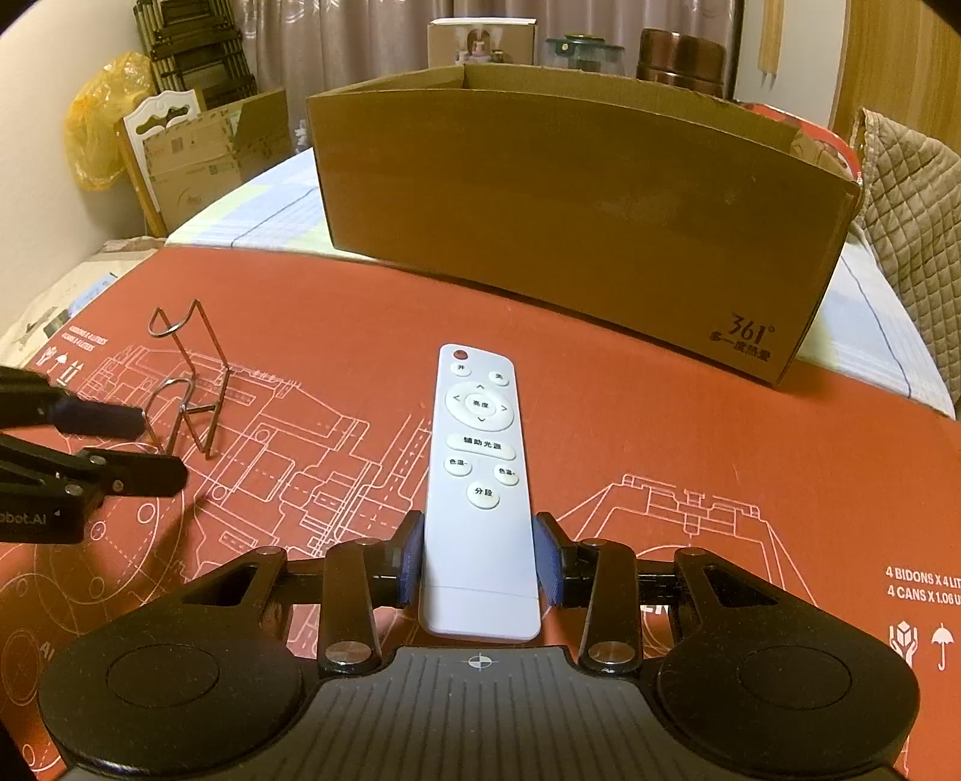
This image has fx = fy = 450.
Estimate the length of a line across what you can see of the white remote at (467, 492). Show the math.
True size: about 3.4 cm
Edges: (427, 490), (529, 496)
Size in the image = sqrt((529 - 427)^2 + (496 - 490)^2) = 102 px
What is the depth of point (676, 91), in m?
0.283
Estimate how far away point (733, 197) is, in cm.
16.5
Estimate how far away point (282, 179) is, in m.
0.466
